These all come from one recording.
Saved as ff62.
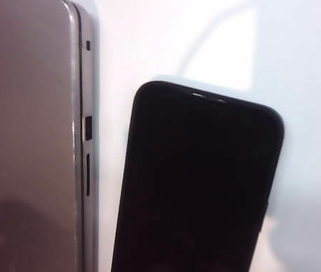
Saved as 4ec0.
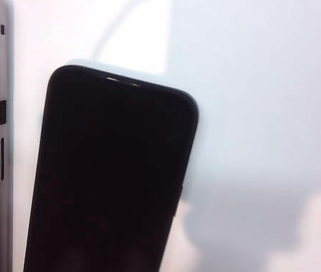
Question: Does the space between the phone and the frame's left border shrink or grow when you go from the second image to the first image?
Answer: grow

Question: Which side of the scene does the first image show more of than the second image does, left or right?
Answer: left

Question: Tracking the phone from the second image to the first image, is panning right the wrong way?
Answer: no

